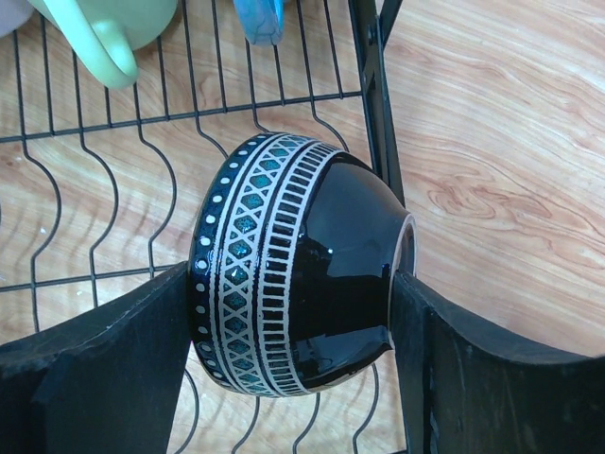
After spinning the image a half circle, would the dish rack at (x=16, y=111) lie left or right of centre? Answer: Right
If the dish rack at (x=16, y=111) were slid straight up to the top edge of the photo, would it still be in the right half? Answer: No
